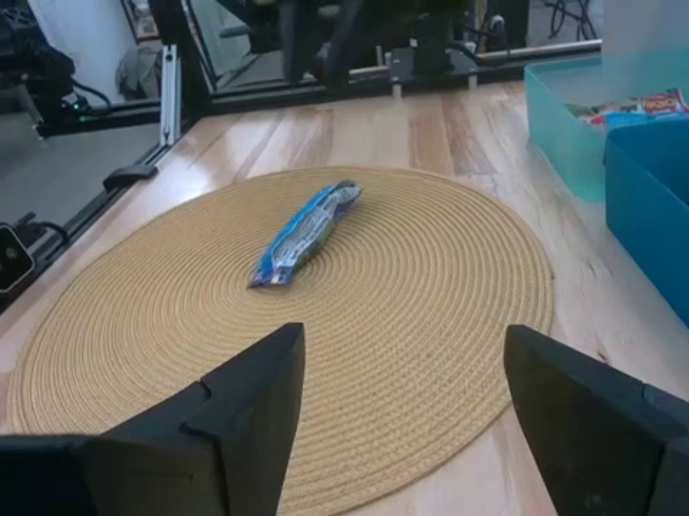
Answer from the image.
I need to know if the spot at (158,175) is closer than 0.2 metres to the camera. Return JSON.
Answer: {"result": false}
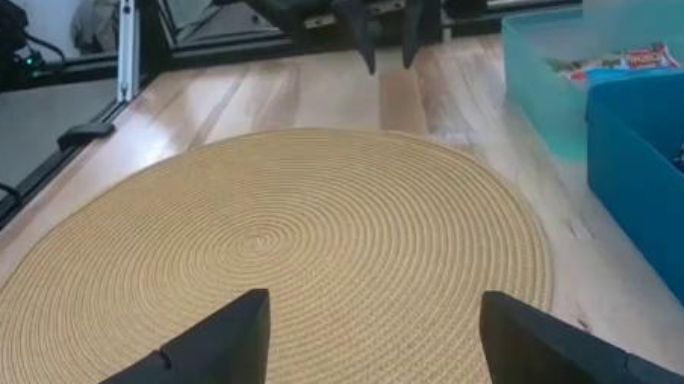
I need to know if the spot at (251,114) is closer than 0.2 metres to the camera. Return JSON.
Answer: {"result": false}
